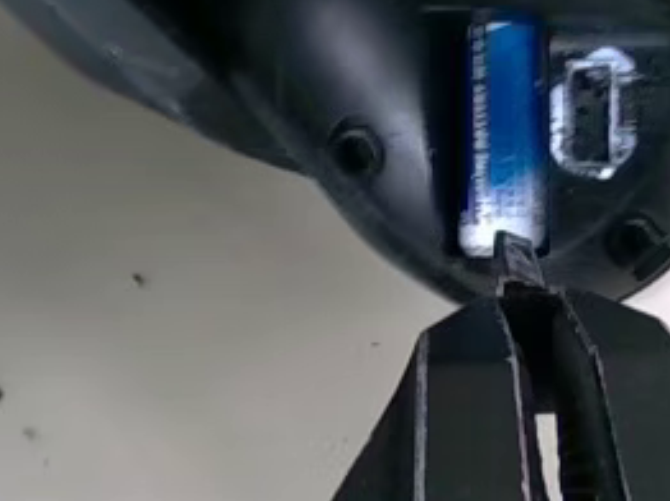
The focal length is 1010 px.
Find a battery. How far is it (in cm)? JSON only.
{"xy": [507, 157], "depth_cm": 13.7}
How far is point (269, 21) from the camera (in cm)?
14.2
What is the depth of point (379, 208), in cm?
14.2
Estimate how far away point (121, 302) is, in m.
0.18
